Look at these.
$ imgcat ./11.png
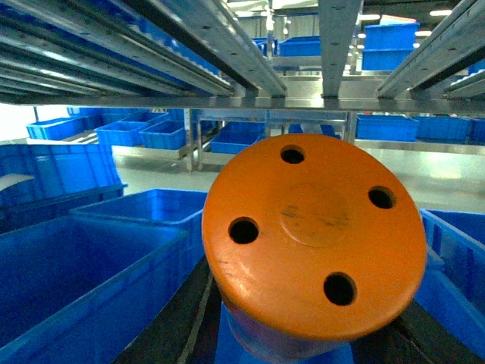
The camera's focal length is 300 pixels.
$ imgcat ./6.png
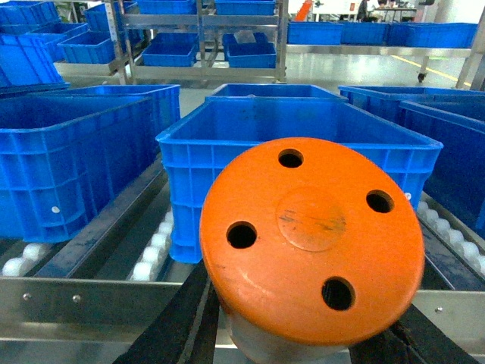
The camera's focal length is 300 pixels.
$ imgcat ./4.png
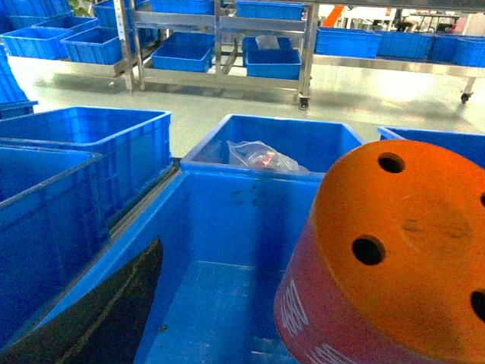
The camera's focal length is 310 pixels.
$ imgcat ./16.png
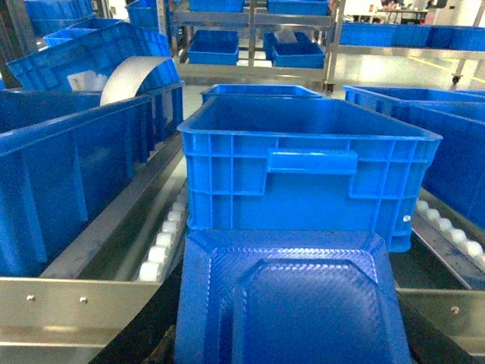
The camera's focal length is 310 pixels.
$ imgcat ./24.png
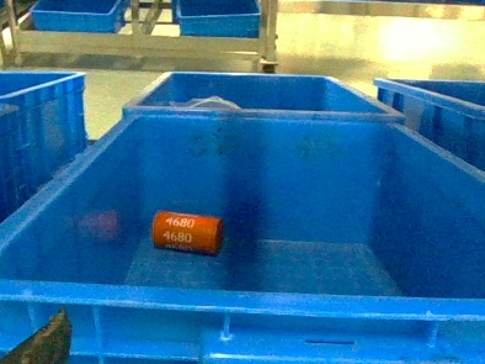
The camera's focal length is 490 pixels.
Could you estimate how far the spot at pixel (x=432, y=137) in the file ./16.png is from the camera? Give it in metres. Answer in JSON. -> {"estimate_m": 0.362}
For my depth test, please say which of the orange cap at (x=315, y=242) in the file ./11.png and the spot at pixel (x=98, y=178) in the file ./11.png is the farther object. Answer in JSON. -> {"estimate": "spot at pixel (x=98, y=178) in the file ./11.png"}
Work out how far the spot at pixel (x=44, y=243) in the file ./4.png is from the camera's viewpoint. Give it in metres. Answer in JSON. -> {"estimate_m": 0.401}
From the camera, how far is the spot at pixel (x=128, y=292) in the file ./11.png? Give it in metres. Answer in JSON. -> {"estimate_m": 0.456}
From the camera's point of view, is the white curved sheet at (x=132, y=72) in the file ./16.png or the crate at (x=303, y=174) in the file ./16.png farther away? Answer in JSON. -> {"estimate": "white curved sheet"}
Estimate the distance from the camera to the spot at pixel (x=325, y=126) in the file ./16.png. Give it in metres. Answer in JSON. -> {"estimate_m": 0.776}
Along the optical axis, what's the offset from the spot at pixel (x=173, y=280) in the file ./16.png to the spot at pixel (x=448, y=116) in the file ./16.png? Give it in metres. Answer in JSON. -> {"estimate_m": 0.506}
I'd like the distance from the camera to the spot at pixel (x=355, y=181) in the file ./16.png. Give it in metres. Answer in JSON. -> {"estimate_m": 0.378}
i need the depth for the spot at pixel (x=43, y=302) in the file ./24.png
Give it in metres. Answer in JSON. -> {"estimate_m": 0.192}
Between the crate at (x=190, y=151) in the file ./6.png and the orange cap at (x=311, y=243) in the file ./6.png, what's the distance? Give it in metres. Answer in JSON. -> {"estimate_m": 0.287}
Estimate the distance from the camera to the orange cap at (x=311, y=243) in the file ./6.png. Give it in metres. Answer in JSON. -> {"estimate_m": 0.061}
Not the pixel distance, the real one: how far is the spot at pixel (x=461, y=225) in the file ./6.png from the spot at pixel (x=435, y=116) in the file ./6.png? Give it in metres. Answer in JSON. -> {"estimate_m": 0.218}
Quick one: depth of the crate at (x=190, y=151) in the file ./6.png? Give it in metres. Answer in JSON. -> {"estimate_m": 0.333}
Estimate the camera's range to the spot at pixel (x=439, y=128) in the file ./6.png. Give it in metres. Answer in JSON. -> {"estimate_m": 0.599}
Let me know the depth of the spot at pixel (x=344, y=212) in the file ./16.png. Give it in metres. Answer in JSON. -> {"estimate_m": 0.397}
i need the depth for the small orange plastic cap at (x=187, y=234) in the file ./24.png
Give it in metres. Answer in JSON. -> {"estimate_m": 0.578}
